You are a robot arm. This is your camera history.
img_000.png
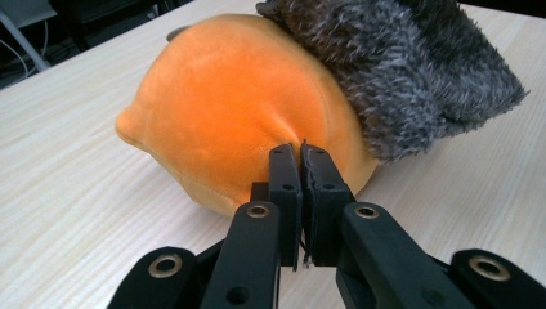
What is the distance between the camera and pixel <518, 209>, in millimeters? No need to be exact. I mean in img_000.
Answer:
173
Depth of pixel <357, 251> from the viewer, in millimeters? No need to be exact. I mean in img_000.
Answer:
63
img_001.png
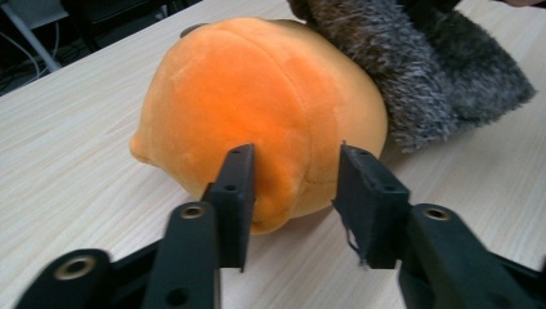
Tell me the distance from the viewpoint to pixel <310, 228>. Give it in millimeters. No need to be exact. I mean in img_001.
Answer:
174
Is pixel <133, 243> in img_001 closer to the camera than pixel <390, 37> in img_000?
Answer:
No.
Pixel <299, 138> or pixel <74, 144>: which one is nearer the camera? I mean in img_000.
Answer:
pixel <299, 138>
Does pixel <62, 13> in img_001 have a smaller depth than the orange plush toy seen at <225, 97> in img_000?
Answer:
No.
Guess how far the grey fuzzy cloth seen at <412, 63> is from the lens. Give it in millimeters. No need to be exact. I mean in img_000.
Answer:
121
